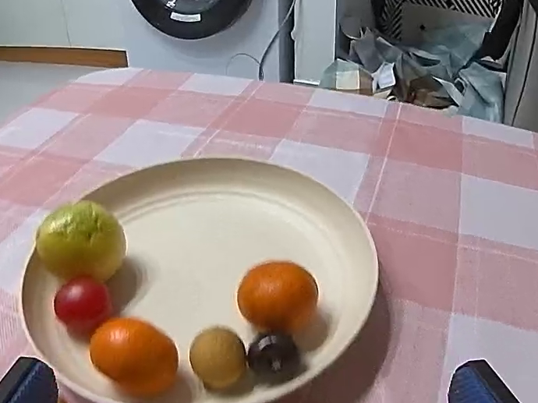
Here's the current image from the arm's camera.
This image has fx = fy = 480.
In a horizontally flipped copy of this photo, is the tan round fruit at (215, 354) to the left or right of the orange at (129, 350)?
left
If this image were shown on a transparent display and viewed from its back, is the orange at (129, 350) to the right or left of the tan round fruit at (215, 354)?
right
